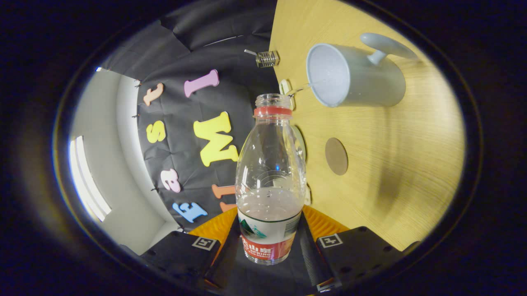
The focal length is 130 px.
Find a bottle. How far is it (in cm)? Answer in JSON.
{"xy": [269, 185], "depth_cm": 9.1}
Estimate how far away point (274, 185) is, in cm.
9.1
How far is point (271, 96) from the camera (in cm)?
9.6
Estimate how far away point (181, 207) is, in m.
1.022
